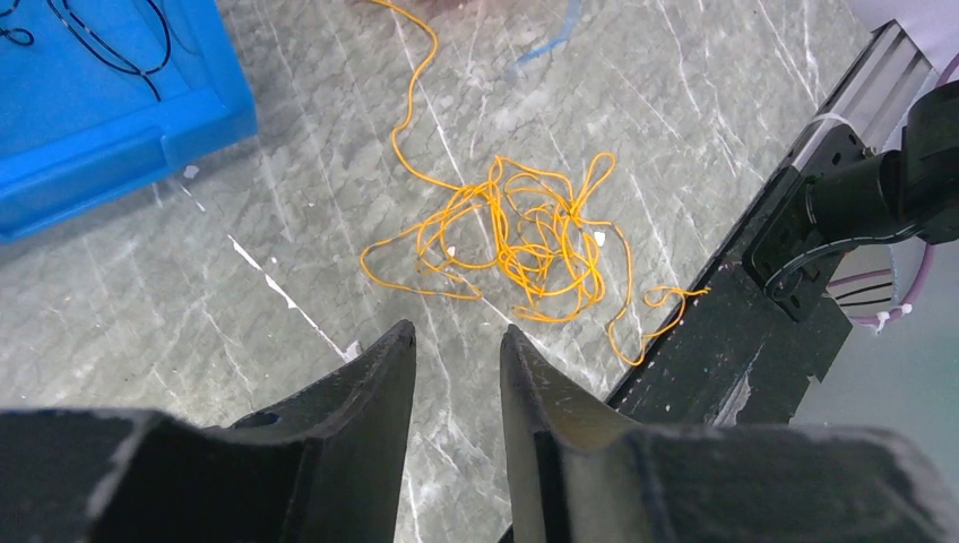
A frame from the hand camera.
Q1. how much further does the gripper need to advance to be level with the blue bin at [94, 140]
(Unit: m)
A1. around 0.076 meters

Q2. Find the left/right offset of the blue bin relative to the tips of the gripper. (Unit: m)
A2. 0.144 meters left

